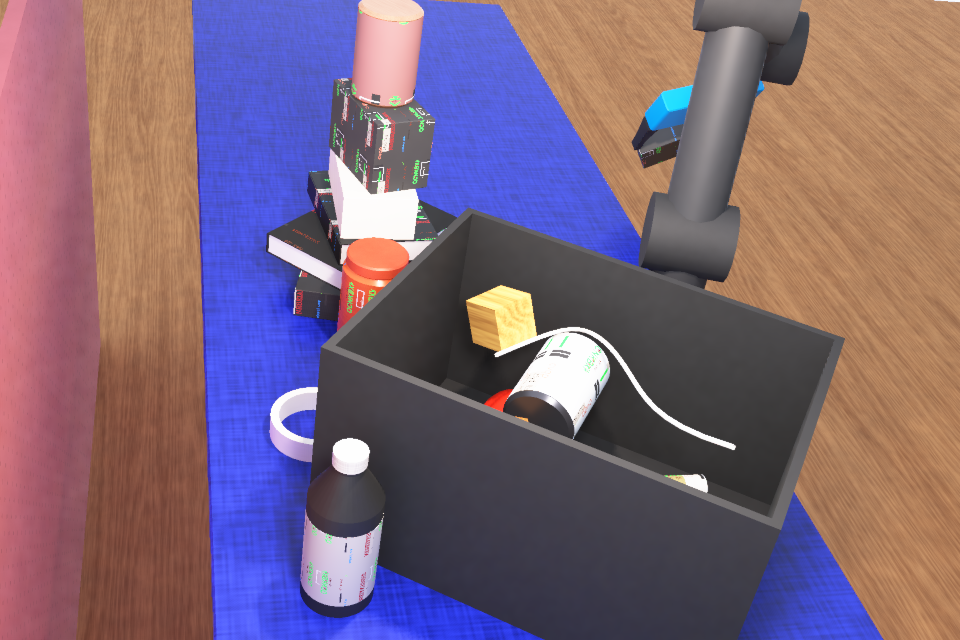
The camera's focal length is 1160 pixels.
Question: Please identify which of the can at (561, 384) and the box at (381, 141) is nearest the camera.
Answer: can

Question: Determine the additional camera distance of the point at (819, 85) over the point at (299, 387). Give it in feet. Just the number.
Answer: 11.2

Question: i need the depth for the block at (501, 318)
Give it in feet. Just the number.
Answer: 3.7

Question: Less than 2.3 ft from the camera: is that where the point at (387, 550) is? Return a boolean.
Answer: False

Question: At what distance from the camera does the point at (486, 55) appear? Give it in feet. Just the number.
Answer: 7.1

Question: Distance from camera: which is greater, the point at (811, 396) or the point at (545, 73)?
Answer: point at (545, 73)

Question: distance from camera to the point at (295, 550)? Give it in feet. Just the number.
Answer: 3.6

